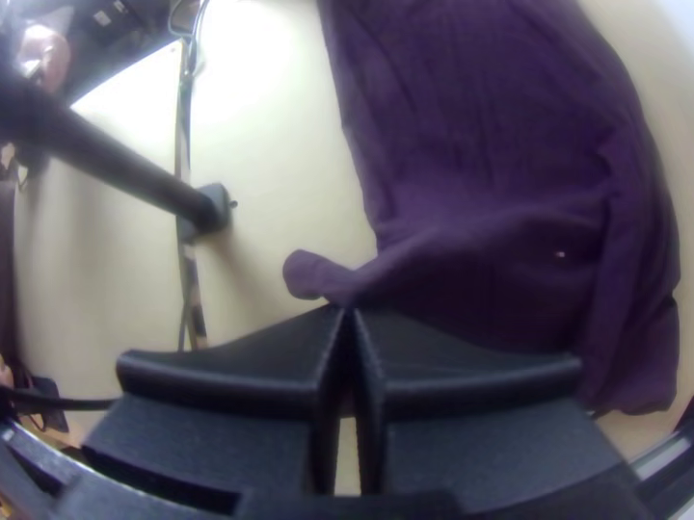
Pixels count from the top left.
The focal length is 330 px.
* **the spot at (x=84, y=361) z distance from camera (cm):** 27.7
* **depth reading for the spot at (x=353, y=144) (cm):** 26.2
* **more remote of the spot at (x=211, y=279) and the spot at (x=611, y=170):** spot at (x=211, y=279)
